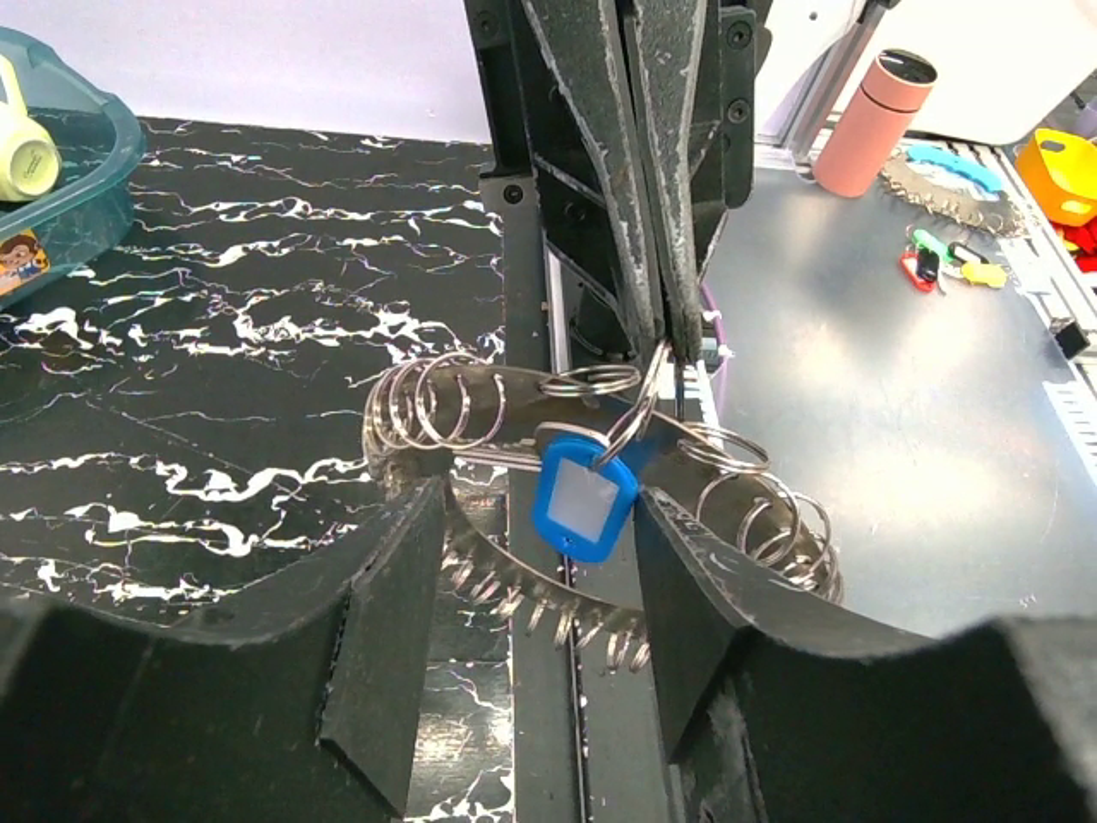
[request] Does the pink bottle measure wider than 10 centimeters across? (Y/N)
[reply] N.
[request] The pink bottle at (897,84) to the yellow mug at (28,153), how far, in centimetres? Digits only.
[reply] 75.8
